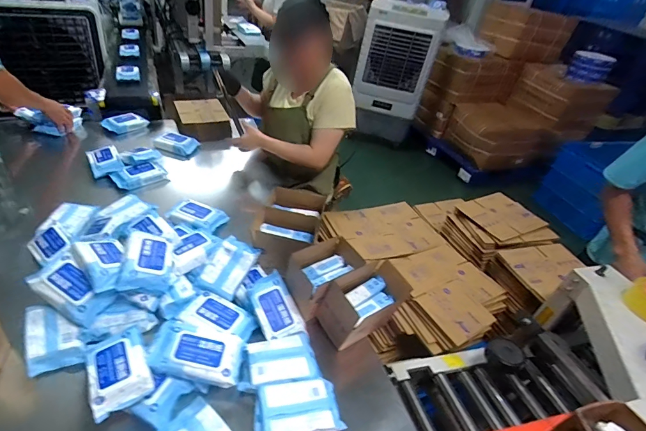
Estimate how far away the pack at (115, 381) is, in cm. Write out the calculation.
Opposite edges: (106, 339), (127, 407)
Physical size ≈ 13.7 cm
Size in the image = √((127 − 106)² + (407 − 339)²) = 71 px
Focal length ≈ 360 px
Depth = focal length × physical size / size in the image = 360 × 13.7 / 71 = 69.5 cm
